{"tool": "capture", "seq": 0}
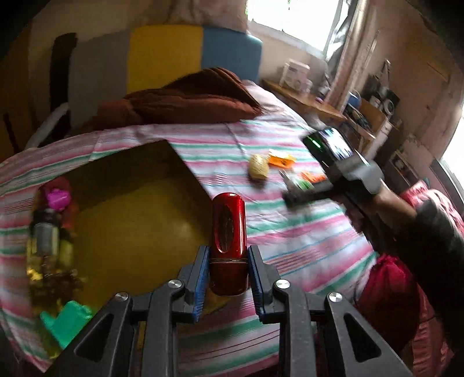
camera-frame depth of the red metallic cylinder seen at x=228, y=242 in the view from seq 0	11.5 centimetres.
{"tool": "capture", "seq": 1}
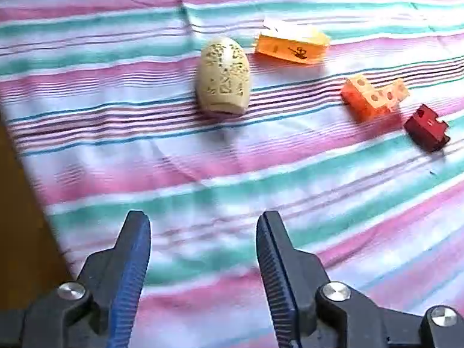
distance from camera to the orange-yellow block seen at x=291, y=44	31.8 centimetres.
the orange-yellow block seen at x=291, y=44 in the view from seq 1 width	3.5 centimetres.
